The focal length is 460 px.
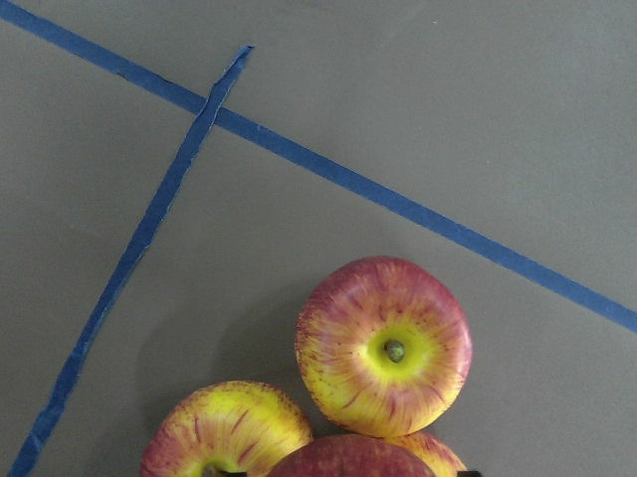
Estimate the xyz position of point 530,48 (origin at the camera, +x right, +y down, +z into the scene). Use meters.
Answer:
(0.112, -0.103, 0.246)

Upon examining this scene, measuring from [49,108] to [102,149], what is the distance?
3.3 centimetres

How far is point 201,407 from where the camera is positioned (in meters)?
0.178

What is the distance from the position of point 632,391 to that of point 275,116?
0.765 feet

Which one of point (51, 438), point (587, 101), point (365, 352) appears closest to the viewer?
point (365, 352)

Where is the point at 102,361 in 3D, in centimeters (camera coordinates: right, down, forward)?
(-10.3, 5.7, 22.0)

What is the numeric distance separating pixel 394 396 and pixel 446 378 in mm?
21

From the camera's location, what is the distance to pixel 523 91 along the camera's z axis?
9.62 inches

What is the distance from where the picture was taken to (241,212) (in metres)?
0.230

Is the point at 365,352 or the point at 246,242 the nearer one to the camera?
the point at 365,352

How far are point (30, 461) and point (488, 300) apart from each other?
9.18 inches

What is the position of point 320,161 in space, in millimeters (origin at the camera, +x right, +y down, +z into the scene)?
(1, -40, 233)

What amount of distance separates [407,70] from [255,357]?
0.165 m

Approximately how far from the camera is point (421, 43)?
0.793ft

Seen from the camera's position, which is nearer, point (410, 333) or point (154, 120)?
point (410, 333)

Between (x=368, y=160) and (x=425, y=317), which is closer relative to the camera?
(x=425, y=317)

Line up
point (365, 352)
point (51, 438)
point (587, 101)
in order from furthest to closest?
point (587, 101)
point (51, 438)
point (365, 352)

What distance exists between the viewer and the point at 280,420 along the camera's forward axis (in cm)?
18.0

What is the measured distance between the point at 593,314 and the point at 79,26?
301 millimetres

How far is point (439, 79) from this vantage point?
0.792 feet

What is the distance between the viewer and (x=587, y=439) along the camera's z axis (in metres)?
0.236

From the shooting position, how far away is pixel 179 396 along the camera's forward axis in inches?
8.72

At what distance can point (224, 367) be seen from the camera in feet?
0.736
